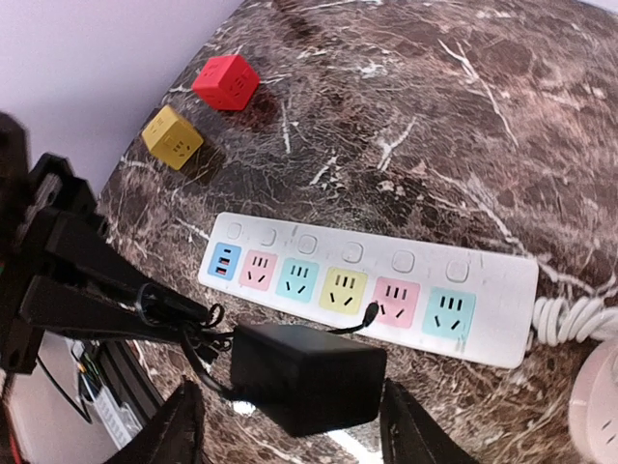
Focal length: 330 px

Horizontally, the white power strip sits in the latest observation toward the right.
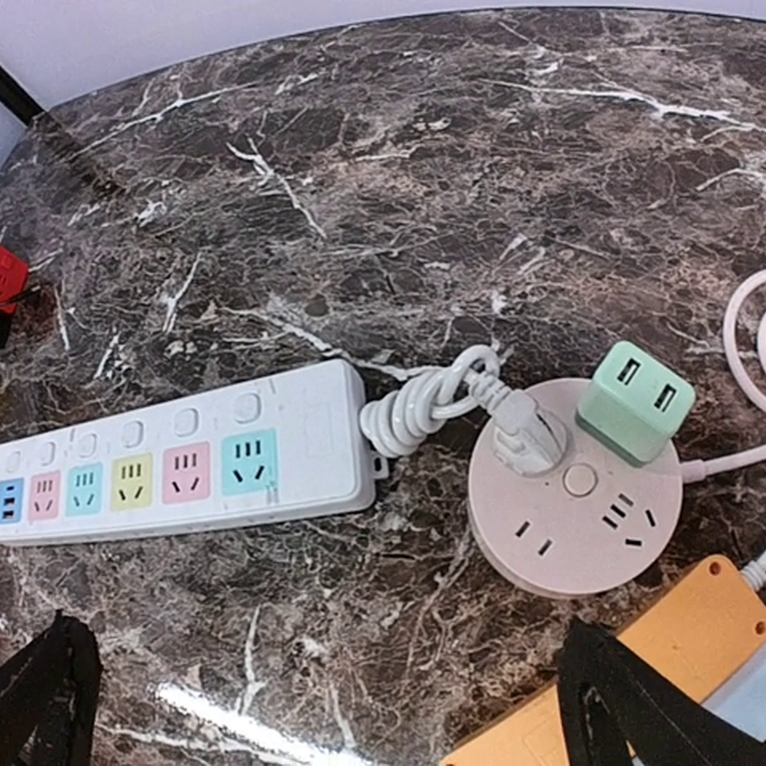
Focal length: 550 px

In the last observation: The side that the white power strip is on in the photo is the left.
